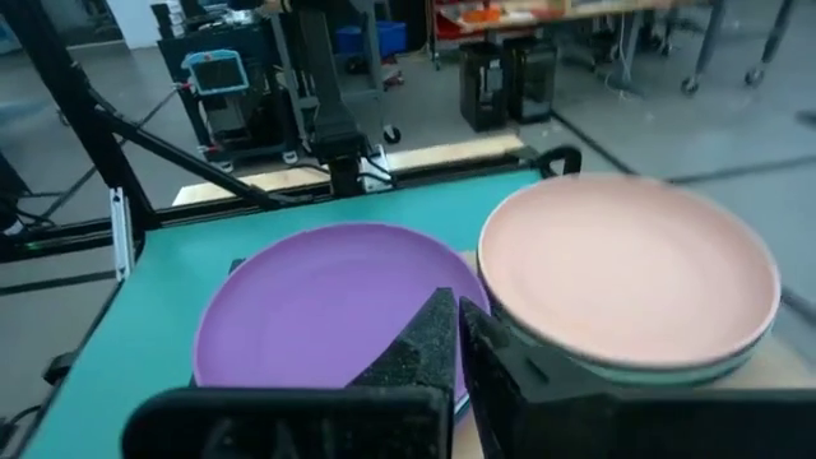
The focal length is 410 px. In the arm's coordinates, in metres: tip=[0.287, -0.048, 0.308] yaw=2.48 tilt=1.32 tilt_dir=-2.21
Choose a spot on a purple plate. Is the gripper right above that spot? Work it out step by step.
Purple plate: at (313, 306)
Going straight down, the gripper lands: below the image
Gap right in the image ~ -0.098 m
Gap up in the image ~ 0.144 m
Image right, in the arm's axes = (cos(yaw), sin(yaw)) = (cos(2.48), sin(2.48)) = (-0.789, 0.614)
Image up, in the arm's axes = (-sin(yaw), cos(yaw)) = (-0.614, -0.789)
Move = gap right * image right + gap up * image up = -0.098 * (-0.789, 0.614) + 0.144 * (-0.614, -0.789) = (-0.011, -0.174) m
Target = tip + move = (0.287, -0.048) + (-0.011, -0.174) = (0.276, -0.222) m
Length of the move = sqrt((-0.011)**2 + (-0.174)**2) = 0.174 m
Lined up (within 0.02 m)? 0.174 >= 0.02, so no
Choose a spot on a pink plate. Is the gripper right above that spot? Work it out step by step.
Pink plate: at (627, 269)
Going straight down, the gripper lands: below the image
Gap right in the image ~ 0.137 m
Gap up in the image ~ 0.154 m
Image right, in the arm's axes = (cos(yaw), sin(yaw)) = (cos(2.48), sin(2.48)) = (-0.789, 0.614)
Image up, in the arm's axes = (-sin(yaw), cos(yaw)) = (-0.614, -0.789)
Move = gap right * image right + gap up * image up = 0.137 * (-0.789, 0.614) + 0.154 * (-0.614, -0.789) = (-0.203, -0.037) m
Target = tip + move = (0.287, -0.048) + (-0.203, -0.037) = (0.084, -0.085) m
Length of the move = sqrt((-0.203)**2 + (-0.037)**2) = 0.206 m
Lined up (within 0.02 m)? 0.206 >= 0.02, so no
